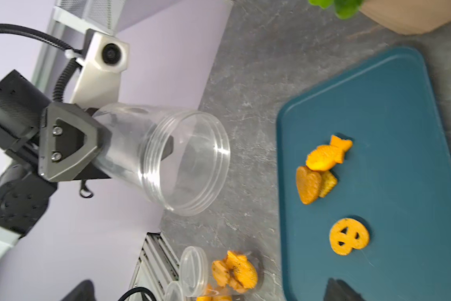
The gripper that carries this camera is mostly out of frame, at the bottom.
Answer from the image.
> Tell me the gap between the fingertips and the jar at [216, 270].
about 351 mm
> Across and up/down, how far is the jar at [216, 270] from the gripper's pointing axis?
right by 9 mm, down by 263 mm
